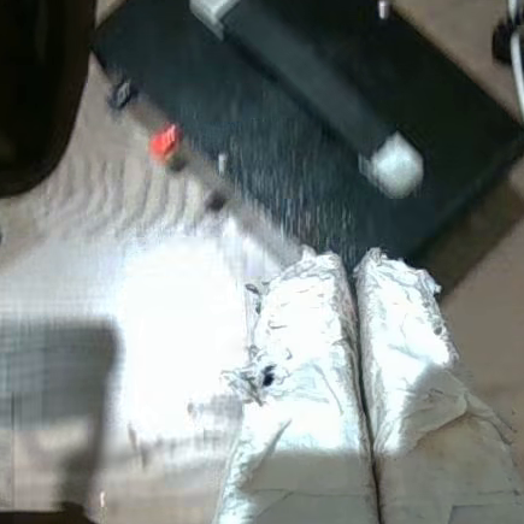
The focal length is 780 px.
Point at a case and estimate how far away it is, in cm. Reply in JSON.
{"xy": [431, 113], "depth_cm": 50.6}
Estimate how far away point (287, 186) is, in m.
0.504
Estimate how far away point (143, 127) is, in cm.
66.4
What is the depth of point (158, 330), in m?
0.652
